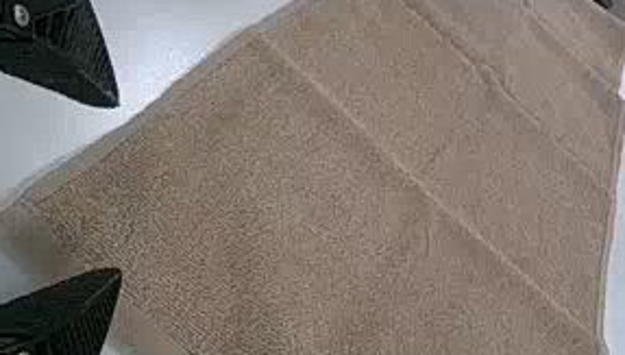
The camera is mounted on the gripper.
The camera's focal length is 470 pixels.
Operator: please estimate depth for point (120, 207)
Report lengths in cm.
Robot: 22.1
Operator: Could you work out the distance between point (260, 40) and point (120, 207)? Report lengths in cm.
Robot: 16.2
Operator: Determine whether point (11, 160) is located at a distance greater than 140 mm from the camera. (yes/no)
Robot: Yes
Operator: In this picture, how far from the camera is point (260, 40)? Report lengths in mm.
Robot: 326
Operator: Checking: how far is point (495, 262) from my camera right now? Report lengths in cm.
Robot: 33.3
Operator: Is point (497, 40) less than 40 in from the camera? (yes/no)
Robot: Yes
